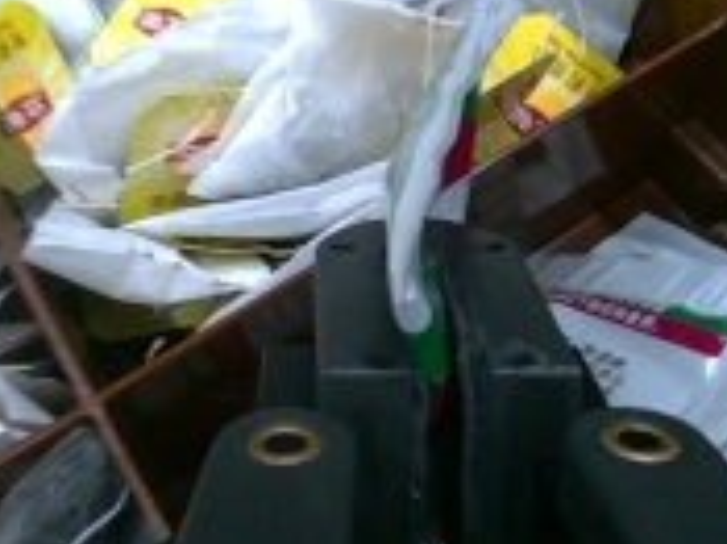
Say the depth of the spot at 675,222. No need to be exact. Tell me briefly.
Maybe 186mm.

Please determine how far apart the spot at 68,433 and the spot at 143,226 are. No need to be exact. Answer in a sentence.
My estimate is 36mm.

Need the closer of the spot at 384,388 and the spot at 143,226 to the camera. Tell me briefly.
Should be the spot at 384,388.

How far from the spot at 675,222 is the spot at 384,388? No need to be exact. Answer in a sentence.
I get 125mm.

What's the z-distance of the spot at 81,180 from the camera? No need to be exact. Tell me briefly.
Depth: 149mm.

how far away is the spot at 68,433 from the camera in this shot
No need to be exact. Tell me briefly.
Looks like 125mm.

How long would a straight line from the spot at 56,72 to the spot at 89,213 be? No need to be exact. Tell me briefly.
Best guess: 34mm.

